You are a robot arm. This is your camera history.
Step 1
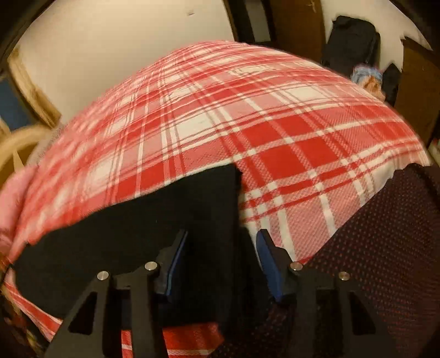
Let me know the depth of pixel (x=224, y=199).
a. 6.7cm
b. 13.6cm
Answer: b
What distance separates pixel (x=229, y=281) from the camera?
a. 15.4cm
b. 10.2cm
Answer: b
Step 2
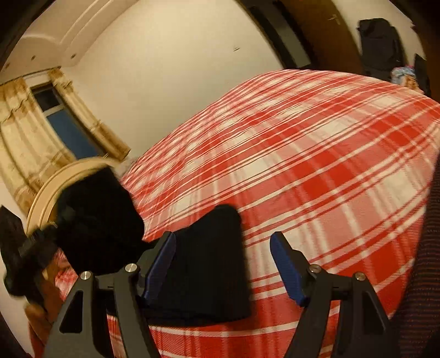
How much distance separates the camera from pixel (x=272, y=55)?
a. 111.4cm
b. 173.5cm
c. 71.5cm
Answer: b
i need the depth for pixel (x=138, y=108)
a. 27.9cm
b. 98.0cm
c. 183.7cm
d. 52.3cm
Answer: c
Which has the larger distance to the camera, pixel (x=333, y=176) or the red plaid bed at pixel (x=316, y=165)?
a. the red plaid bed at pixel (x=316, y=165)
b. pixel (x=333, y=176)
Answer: a
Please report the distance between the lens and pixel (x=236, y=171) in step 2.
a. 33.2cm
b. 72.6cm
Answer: a
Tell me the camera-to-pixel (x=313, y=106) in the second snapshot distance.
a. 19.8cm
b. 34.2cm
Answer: b
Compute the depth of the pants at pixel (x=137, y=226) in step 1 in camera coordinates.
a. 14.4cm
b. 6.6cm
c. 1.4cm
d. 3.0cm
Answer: a
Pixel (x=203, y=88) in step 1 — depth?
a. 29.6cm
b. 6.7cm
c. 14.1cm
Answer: a
